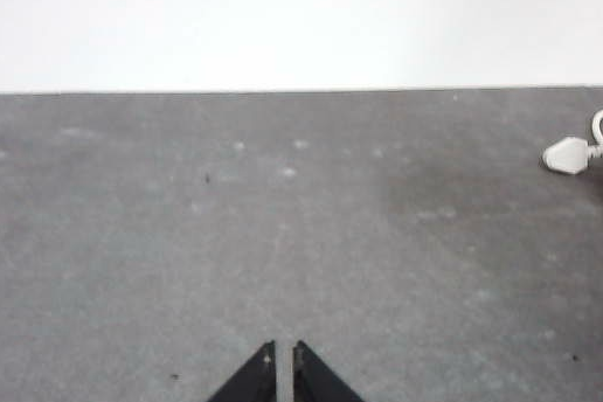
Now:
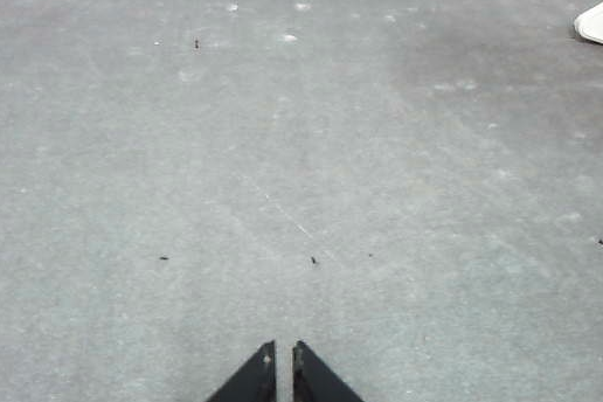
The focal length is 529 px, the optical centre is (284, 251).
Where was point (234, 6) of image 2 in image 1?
[240, 144]
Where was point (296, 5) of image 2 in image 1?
[295, 143]
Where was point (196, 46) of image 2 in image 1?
[207, 180]
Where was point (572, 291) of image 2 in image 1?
out of view
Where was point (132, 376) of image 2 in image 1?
out of view
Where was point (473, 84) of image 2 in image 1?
[453, 212]
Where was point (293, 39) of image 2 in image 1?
[293, 173]
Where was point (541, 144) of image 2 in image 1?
[517, 266]
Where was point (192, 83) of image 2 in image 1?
[202, 213]
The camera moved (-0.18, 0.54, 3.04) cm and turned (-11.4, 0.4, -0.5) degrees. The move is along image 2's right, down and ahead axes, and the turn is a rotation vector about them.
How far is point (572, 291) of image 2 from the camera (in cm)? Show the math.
In image 1: out of view, so can't triangulate
Depth ≈ 23.9 cm
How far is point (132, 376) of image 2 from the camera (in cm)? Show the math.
In image 1: out of view, so can't triangulate
Depth ≈ 20.5 cm
